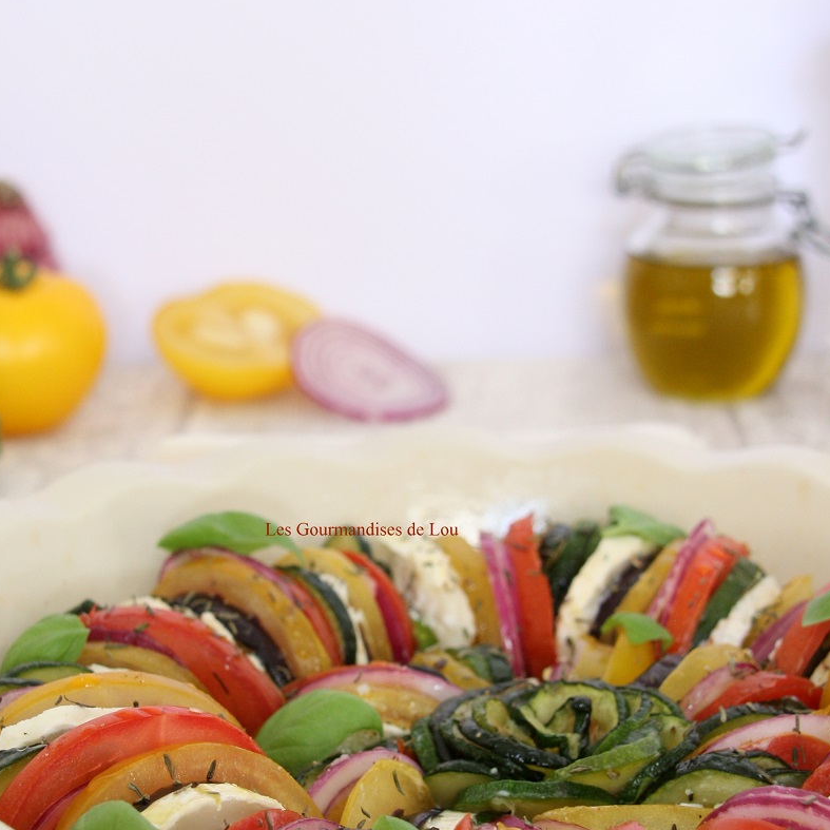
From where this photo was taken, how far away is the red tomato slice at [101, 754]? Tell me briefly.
About 60.3cm from the camera.

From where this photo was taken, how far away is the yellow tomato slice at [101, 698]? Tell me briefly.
About 63.2cm from the camera.

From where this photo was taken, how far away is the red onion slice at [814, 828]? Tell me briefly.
About 57.0cm from the camera.

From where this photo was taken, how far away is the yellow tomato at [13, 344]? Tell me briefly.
About 98.0cm from the camera.

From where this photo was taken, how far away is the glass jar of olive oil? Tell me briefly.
About 96.8cm from the camera.

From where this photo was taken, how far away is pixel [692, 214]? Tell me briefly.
About 97.5cm from the camera.

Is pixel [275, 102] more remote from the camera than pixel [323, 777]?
Yes.

